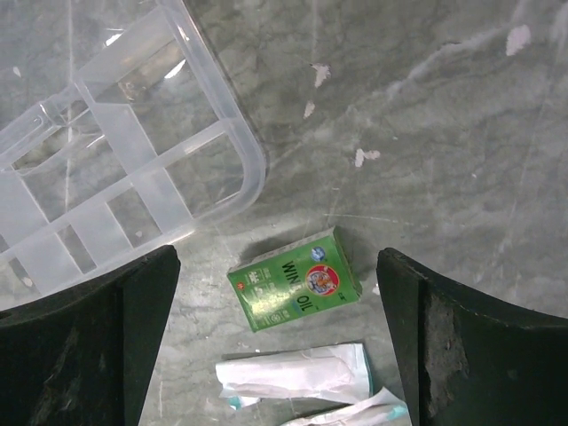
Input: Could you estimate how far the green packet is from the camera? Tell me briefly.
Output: I'd say 6.2 in.
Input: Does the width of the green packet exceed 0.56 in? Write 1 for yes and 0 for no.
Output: 1
